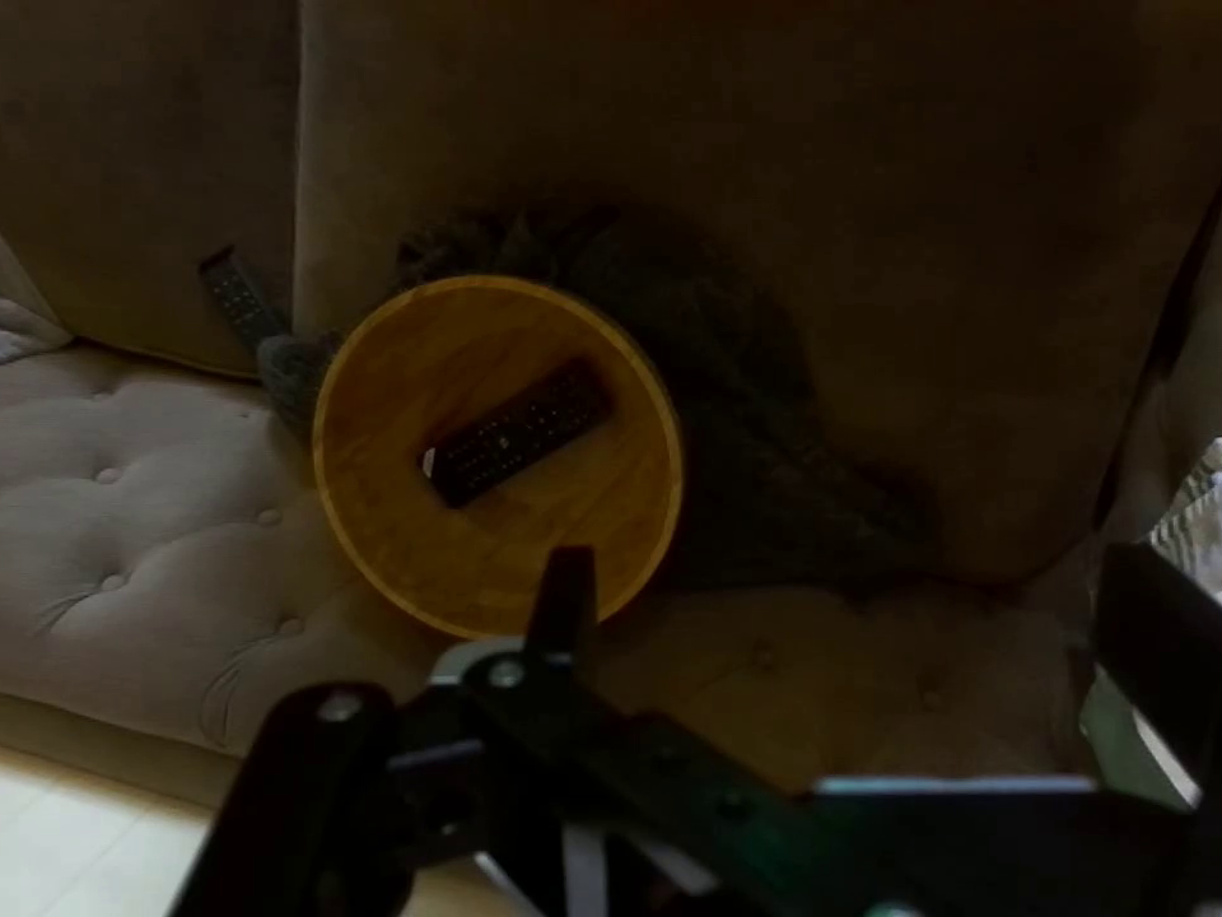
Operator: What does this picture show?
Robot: It shows a remote control on a round wooden surface in front of a buttoned sofa, seen past a dark gripper.
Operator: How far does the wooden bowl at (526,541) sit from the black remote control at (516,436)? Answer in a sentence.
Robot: As the crow flies, the black remote control at (516,436) to the wooden bowl at (526,541) is 9.3cm.
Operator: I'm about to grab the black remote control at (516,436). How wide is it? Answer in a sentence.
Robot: The width of the black remote control at (516,436) is 5.7cm.
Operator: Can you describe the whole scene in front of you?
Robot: I'm looking down at a dimly lit sofa with a tufted, buttoned seat and plain back cushions. A round wooden tray or table top with a black remote control on it is in the middle, with a dark, bunched-up fabric behind it and another remote leaning on the sofa back. Dark gripper parts fill the bottom of my view, and a bit of pale floor shows at the lower left.
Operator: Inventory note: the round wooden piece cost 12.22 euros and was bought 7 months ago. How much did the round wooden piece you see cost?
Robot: The round wooden piece cost 12.22 euros.
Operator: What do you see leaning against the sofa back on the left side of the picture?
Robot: A remote control
